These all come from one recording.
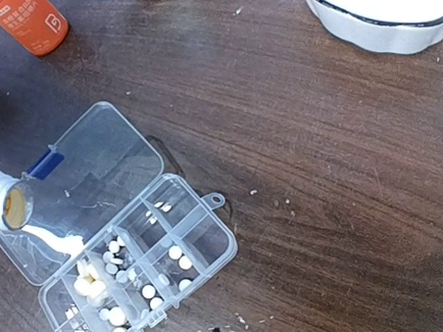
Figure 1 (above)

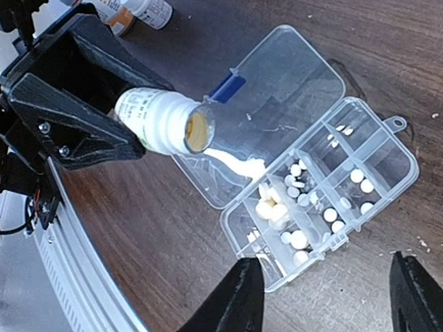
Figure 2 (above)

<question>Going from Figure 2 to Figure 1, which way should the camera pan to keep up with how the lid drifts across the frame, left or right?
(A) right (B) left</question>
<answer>B</answer>
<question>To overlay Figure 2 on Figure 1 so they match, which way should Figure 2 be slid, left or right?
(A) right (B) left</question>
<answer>B</answer>
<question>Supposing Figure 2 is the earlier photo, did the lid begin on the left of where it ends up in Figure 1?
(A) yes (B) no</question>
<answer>B</answer>
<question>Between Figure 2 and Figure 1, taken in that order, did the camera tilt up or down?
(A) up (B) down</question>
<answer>A</answer>
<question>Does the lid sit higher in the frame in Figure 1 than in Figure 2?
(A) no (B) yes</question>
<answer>A</answer>
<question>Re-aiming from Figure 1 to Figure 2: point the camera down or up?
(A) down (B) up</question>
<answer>A</answer>
